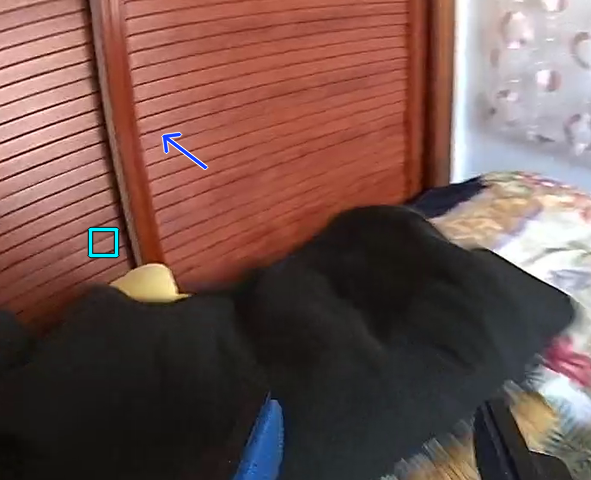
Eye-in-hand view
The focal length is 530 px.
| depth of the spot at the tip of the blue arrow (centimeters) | 55 |
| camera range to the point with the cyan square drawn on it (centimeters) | 54 |
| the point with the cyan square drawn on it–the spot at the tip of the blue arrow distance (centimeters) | 13 |
